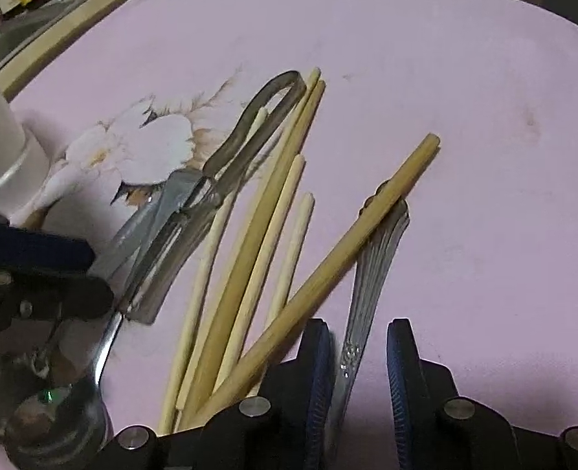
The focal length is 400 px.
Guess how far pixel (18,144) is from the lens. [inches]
approx. 7.8 in
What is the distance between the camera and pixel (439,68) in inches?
approx. 8.2 in
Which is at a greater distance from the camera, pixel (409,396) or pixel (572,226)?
pixel (572,226)
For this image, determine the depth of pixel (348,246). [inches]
approx. 5.6 in
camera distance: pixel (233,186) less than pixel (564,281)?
no
